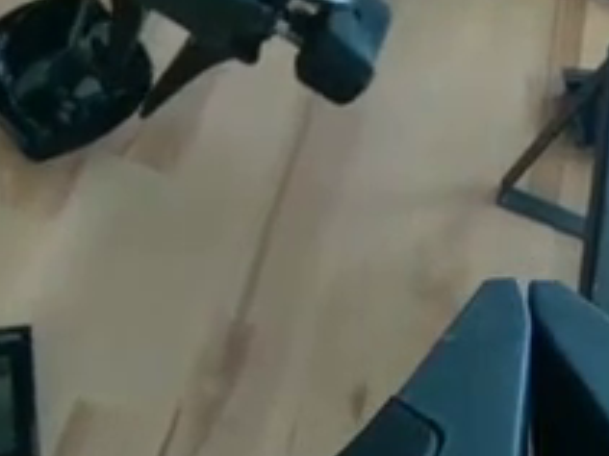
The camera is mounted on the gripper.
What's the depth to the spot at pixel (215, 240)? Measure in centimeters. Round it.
51 cm
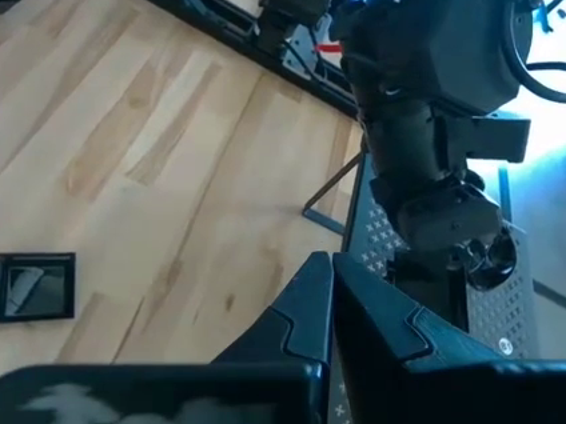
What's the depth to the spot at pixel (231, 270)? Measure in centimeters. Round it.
49 cm
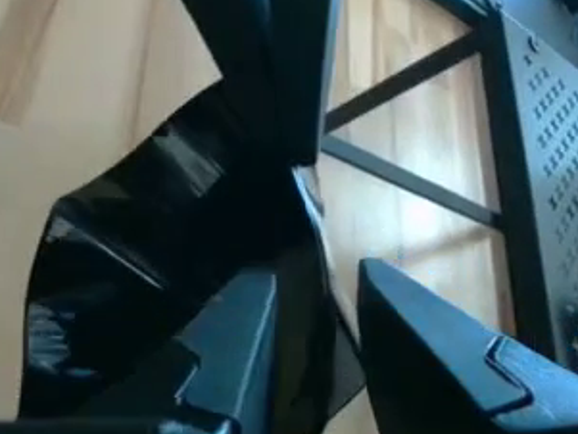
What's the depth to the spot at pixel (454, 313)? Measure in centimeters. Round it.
8 cm
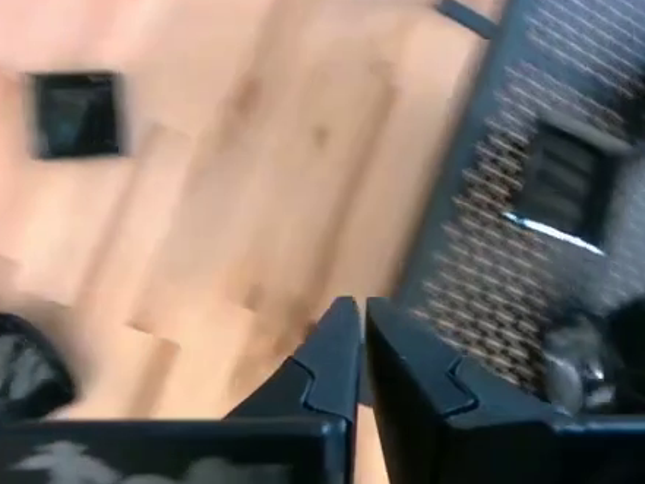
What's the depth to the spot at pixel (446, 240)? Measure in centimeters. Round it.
26 cm
